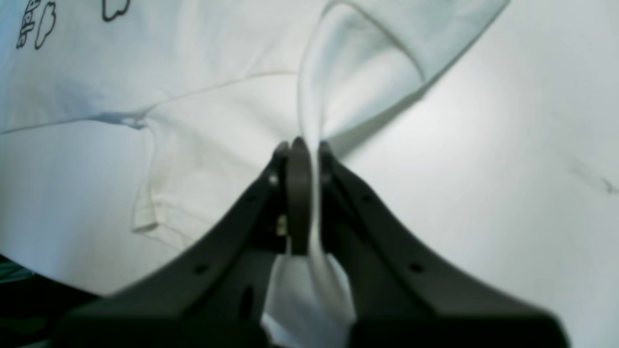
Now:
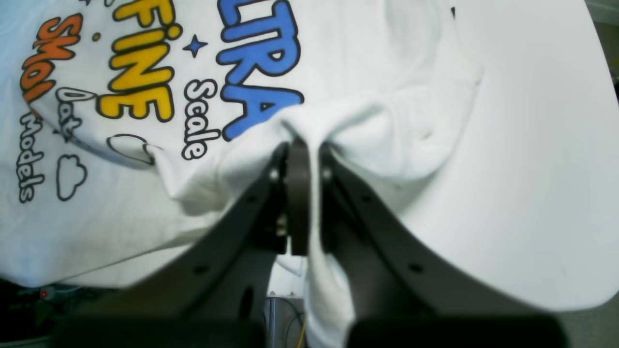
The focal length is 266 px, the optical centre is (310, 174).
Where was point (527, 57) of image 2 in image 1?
out of view
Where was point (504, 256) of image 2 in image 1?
out of view
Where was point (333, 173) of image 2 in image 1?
on the gripper
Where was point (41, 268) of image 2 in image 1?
[56, 262]
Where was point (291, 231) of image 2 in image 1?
on the gripper
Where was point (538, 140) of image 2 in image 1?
out of view
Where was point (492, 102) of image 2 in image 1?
out of view
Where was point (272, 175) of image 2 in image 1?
on the gripper
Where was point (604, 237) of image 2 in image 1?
out of view
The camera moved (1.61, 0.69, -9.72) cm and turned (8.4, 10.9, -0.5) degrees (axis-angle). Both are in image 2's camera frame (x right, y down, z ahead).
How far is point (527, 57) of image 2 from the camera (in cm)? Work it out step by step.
In image 1: out of view, so can't triangulate
Depth by eye ≈ 21.2 cm
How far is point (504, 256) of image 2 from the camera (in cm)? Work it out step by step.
In image 1: out of view, so can't triangulate
Depth by eye ≈ 18.5 cm
